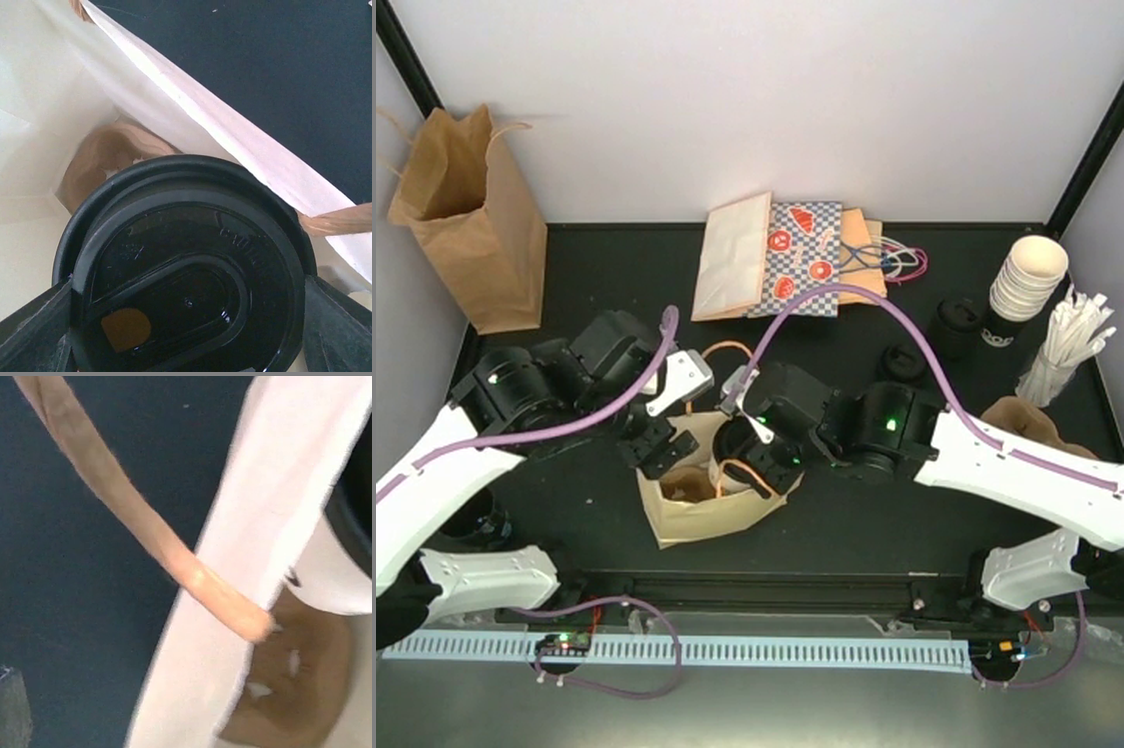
range to the takeout coffee cup located at (x=343, y=588) = 0.160 metres
more distant of the cream bag located at (x=279, y=493) / the surface at (x=337, y=549) = The surface at (x=337, y=549)
viewer distance to the surface at (x=201, y=481) = 0.375 metres
deeper of the surface at (x=286, y=431) and the surface at (x=49, y=690) = The surface at (x=49, y=690)
lens-to-surface at (x=108, y=616) distance = 0.383 metres
the surface at (x=219, y=415) range from camera = 0.375 metres
